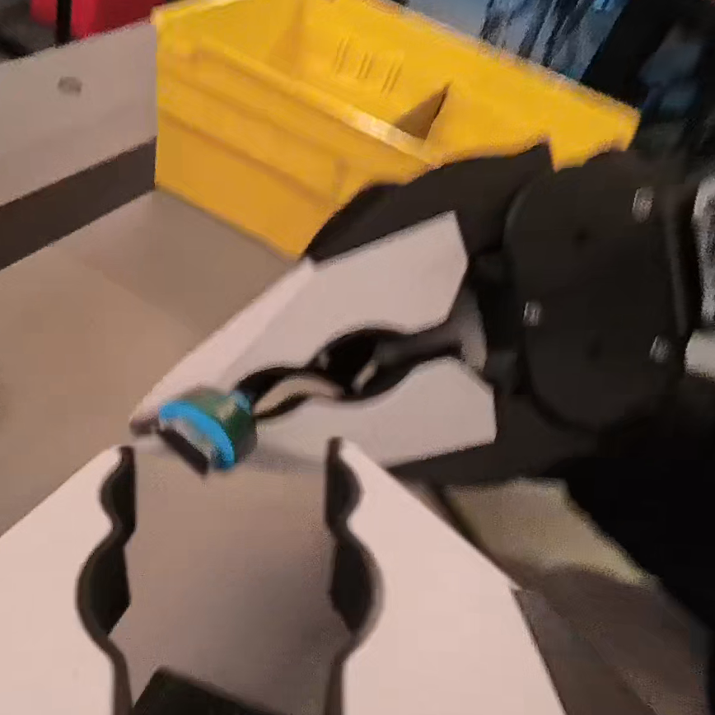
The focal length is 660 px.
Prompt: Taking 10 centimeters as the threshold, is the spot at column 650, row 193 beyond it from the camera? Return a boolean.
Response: True

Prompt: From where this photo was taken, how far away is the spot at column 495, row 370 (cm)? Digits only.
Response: 20.6

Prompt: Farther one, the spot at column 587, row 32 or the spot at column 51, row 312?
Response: spot at column 587, row 32

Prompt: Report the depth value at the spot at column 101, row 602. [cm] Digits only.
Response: 8.9

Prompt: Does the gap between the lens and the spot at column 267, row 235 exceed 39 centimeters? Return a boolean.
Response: True

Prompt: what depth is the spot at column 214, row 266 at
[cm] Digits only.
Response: 45.2

